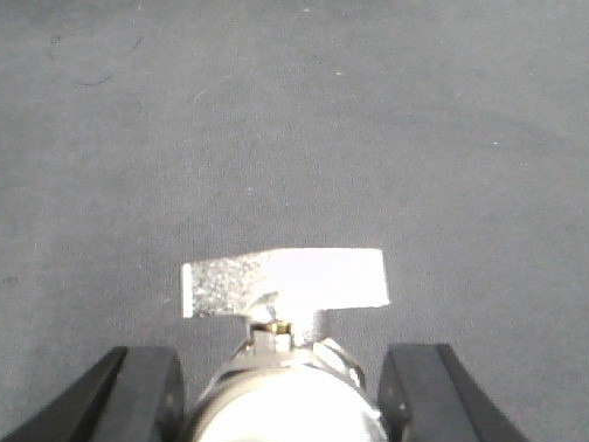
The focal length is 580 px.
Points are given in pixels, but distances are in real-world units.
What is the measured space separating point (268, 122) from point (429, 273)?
22.3cm

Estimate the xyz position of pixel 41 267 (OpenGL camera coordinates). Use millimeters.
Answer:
(-214, -39, -484)

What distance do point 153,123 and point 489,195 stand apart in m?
0.330

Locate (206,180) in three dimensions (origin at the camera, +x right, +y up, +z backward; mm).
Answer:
(-83, 38, -537)

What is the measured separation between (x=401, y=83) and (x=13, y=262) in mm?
413

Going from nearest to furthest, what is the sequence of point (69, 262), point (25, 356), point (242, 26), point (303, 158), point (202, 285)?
point (202, 285)
point (25, 356)
point (69, 262)
point (303, 158)
point (242, 26)

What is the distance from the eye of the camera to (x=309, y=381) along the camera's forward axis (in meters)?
0.101

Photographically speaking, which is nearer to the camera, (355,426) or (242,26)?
(355,426)

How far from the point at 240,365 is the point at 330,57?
0.572 meters

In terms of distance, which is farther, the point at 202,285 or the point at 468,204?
the point at 468,204

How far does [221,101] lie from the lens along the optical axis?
23.65 inches

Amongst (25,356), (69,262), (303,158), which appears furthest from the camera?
(303,158)

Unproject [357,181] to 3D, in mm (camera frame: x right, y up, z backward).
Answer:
(57, 36, -534)

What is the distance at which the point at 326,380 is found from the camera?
4.00 inches

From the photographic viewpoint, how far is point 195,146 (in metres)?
0.562

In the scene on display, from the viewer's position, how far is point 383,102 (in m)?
0.595

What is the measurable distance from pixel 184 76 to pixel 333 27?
0.183m

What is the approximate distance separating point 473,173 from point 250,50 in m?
0.281

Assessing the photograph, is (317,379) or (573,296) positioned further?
(573,296)

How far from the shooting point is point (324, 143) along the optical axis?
0.563 metres

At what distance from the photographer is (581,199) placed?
1.696ft

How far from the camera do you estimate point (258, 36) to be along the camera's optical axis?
0.661 metres

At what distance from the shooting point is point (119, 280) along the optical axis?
1.561ft
